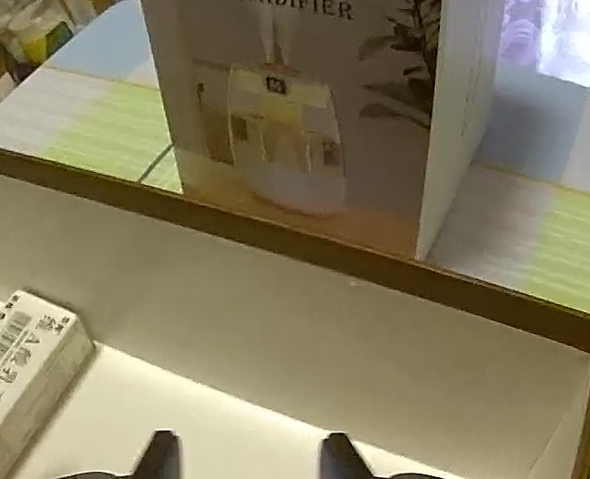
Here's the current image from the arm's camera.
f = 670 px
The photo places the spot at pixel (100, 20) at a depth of 52 centimeters.
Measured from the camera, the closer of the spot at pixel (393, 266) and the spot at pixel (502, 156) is the spot at pixel (393, 266).
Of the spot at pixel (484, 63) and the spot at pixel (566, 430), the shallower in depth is the spot at pixel (566, 430).
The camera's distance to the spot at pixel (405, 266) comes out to 18 centimeters.
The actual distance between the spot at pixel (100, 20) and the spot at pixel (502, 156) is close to 33 centimeters.
